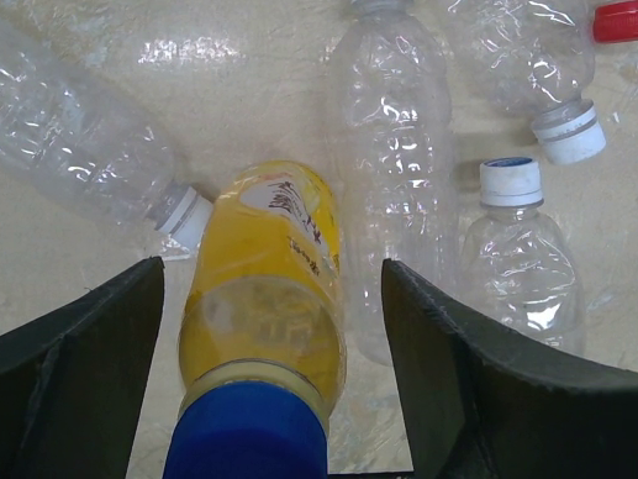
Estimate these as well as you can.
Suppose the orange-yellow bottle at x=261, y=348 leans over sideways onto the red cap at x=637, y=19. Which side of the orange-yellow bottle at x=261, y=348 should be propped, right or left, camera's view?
Right
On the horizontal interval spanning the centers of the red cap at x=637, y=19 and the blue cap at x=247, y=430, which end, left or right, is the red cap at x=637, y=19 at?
Right
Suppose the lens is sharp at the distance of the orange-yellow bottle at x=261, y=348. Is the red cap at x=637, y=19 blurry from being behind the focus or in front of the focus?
Behind the focus
